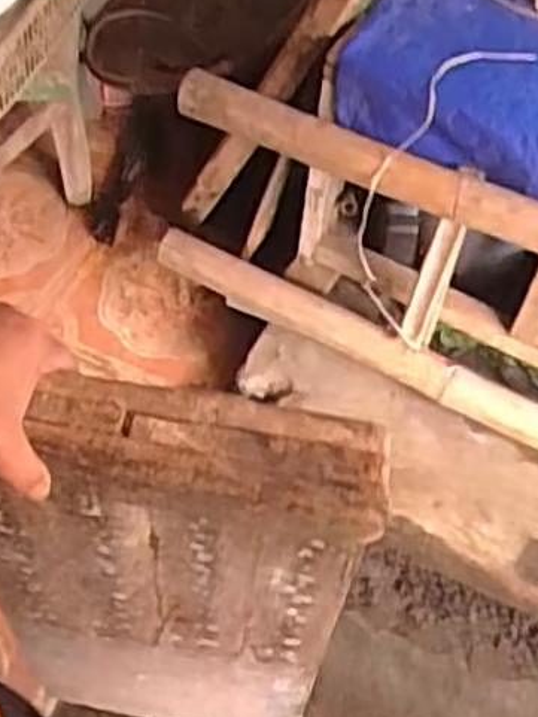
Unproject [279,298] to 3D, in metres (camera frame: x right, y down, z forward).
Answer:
(0.017, -0.101, 1.658)

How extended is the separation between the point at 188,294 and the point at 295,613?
3.497 feet

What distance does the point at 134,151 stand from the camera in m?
2.064

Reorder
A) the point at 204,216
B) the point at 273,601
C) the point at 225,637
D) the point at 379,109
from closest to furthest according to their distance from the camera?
the point at 273,601
the point at 225,637
the point at 379,109
the point at 204,216

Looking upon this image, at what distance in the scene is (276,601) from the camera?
786 millimetres

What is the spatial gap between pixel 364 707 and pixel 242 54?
109.1 centimetres

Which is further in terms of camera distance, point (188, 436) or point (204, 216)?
point (204, 216)

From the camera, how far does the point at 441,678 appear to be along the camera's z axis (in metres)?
1.479

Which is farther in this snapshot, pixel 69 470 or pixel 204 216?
pixel 204 216

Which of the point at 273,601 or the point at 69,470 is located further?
the point at 273,601

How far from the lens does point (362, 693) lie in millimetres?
1471

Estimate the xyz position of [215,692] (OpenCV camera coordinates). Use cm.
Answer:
(-5.8, 35.3, 106.4)

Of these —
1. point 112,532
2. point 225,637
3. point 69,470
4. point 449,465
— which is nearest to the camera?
point 69,470

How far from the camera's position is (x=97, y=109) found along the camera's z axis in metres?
2.044

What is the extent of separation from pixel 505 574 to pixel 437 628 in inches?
5.14

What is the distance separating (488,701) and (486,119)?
0.834 m

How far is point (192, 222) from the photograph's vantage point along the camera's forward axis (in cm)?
188.5

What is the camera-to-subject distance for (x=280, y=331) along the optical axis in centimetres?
169.4

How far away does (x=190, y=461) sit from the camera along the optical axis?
0.558 meters

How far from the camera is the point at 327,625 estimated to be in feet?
2.698

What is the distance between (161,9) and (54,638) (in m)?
1.292

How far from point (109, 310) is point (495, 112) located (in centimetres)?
81.5

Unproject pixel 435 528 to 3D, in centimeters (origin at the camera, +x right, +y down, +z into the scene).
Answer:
(25.4, 25.8, 152.6)
